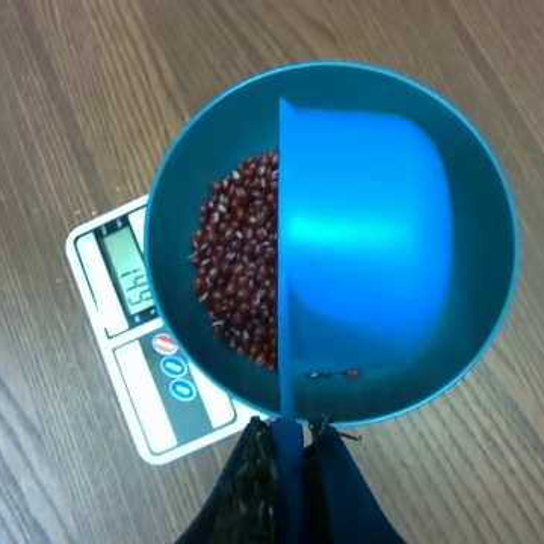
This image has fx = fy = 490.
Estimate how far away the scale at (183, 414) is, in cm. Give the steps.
Actual span ≈ 15.3 cm
Edges: (93, 220), (206, 444)
Span in the image = sqrt((206 - 93)^2 + (444 - 220)^2) = 251 px
Depth = focal length * actual span / span in the image = 490 * 15.3 / 251 = 29.9 cm
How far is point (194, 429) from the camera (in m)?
0.28
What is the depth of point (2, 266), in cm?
31.4
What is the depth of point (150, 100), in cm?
33.9
